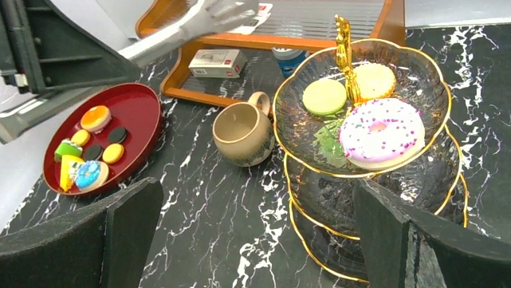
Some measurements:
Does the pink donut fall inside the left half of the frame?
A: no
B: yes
A
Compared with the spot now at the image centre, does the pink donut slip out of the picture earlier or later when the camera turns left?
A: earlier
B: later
A
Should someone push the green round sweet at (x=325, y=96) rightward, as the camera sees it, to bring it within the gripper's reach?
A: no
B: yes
A
